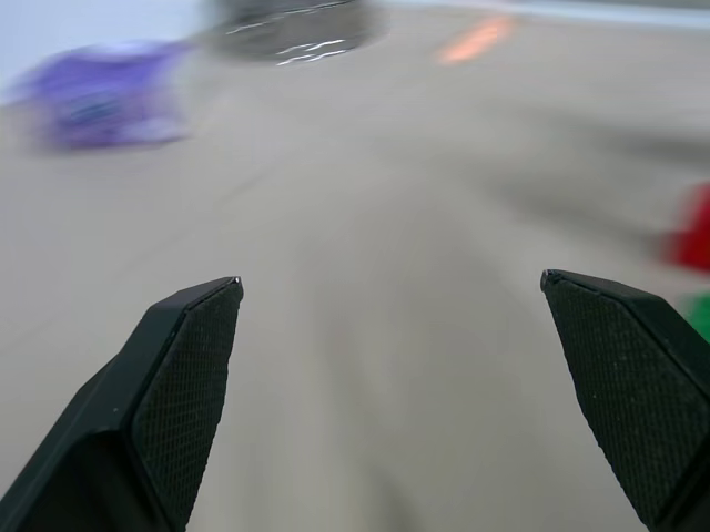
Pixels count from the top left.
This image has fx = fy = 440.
<question>Less than 13 centimeters between the lens and point column 663, row 420? (yes/no)</question>
<answer>yes</answer>
<question>Need to know the nearer one: point column 608, row 368 or point column 338, row 334.</question>
<answer>point column 608, row 368</answer>
<question>Could you check which is nearer to the camera, point column 58, row 81 or point column 368, row 347?</question>
<answer>point column 368, row 347</answer>
<question>Point column 396, row 503 or point column 150, row 495, farther from camera?</question>
<answer>point column 396, row 503</answer>
